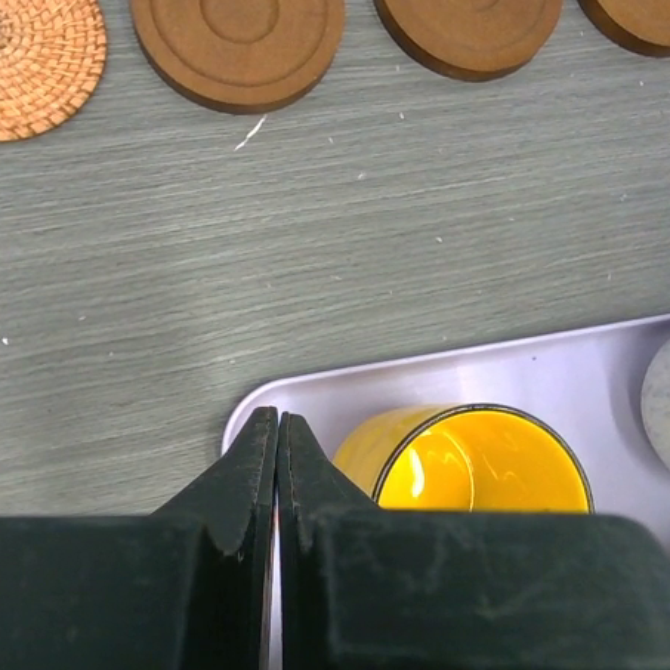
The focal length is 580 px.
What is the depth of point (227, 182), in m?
0.294
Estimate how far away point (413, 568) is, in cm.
3.2
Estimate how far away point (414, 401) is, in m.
0.296
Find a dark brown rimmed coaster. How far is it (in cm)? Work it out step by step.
Location: (478, 40)
Opposite edges: (395, 40), (546, 40)
Span in pixels = 546 − 395 = 151 px
True span ≈ 8.6 cm
Depth = focal length × true span / span in pixels = 580 × 8.6 / 151 = 33.0 cm
